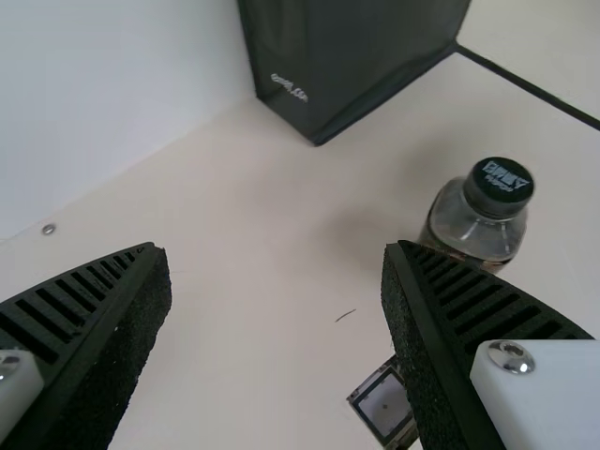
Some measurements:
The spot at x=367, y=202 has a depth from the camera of 42.2 cm.
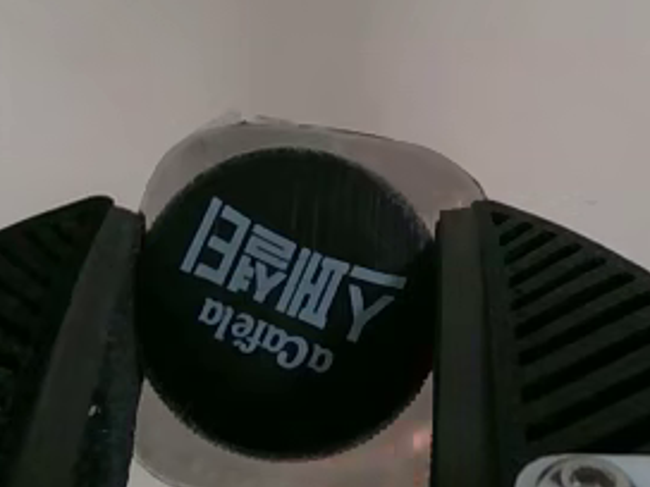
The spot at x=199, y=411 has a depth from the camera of 11.8 cm.
